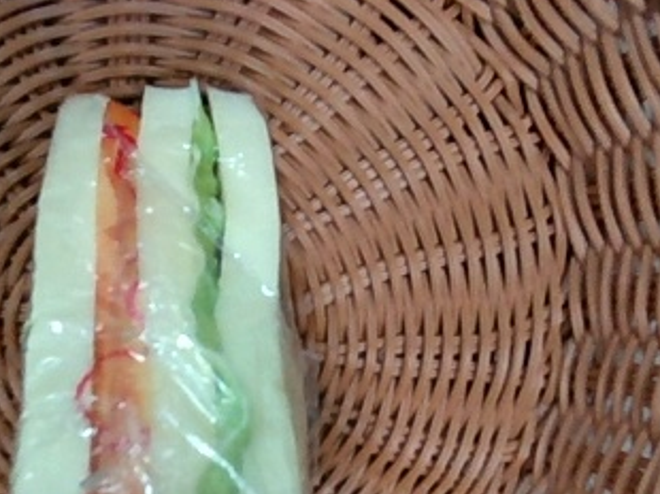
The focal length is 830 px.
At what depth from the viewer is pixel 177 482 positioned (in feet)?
0.426

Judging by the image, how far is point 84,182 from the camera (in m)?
0.161

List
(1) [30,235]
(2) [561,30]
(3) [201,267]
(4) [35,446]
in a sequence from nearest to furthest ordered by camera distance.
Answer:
1. (4) [35,446]
2. (3) [201,267]
3. (2) [561,30]
4. (1) [30,235]

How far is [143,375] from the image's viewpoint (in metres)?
0.138

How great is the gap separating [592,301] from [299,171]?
0.260 feet

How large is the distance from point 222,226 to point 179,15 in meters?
0.068

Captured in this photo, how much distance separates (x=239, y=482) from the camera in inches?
5.28

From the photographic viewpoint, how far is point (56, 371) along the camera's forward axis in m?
0.140

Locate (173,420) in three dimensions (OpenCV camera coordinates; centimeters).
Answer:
(-2.6, 2.9, 13.5)

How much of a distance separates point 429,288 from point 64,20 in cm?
11.3

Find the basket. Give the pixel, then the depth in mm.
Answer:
(588, 150), 201 mm

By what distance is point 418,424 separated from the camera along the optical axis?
0.218m

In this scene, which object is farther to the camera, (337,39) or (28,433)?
(337,39)

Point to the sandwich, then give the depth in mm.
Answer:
[152, 471], 130 mm

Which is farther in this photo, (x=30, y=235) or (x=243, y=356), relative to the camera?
(x=30, y=235)

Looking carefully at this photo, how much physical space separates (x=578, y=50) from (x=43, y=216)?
12.0cm

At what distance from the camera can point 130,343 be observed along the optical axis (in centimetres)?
14.1

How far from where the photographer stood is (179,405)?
0.447ft

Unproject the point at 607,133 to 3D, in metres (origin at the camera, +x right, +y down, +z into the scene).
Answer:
(0.062, -0.025, 0.196)
